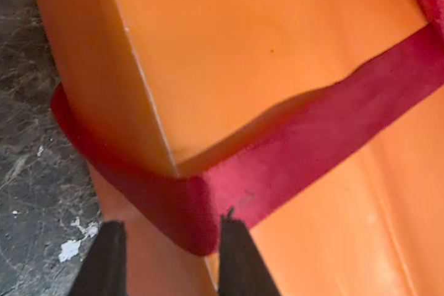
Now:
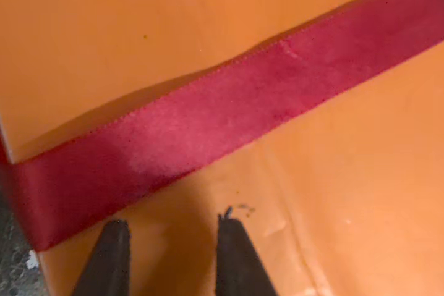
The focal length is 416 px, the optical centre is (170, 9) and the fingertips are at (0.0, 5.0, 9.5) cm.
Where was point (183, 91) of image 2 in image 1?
[316, 106]
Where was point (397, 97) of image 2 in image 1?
[441, 110]
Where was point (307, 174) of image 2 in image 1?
[389, 176]
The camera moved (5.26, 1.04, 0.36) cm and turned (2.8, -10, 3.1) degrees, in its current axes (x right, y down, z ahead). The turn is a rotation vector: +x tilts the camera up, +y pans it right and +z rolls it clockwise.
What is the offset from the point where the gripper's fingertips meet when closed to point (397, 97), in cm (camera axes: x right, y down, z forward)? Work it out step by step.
Same point in image 1: (441, 110)
Lens distortion: small
Without the rotation = (441, 110) rotated by (-2.8, 10, -3.1) degrees = (571, 129)
Parallax in x = 571 - 397 = 174 px
Pixels from centre = 571 - 170 = 401 px
Depth = (focal length * move right - pixels from centre * move ahead) / parallax = (416 * 5.26 - 401 * 0.36) / 174 = (2188.16 - 144.36) / 174 = 2043.8 / 174 = 11.7 cm
Right of the camera: about 6.4 cm
Down from the camera: about 2.3 cm
Offset = (right, down, depth) - fingertips = (6.4, 2.3, 11.7) - (0.0, 5.0, 9.5) = (6.4, -2.7, 2.2) cm
Between the fingers? no
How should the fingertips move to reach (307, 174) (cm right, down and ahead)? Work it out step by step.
Same point in image 1: (389, 176)
Lens distortion: small
Without the rotation = (389, 176) rotated by (-2.8, 10, -3.1) degrees = (510, 206)
Parallax in x = 510 - 307 = 203 px
Pixels from centre = 510 - 170 = 340 px
Depth = (focal length * move right - pixels from centre * move ahead) / parallax = (416 * 5.26 - 340 * 0.36) / 203 = (2188.16 - 122.4) / 203 = 2065.76 / 203 = 10.2 cm
Right of the camera: about 3.3 cm
Down from the camera: about 3.8 cm
Offset = (right, down, depth) - fingertips = (3.3, 3.8, 10.2) - (0.0, 5.0, 9.5) = (3.3, -1.2, 0.7) cm
Between the fingers? maybe
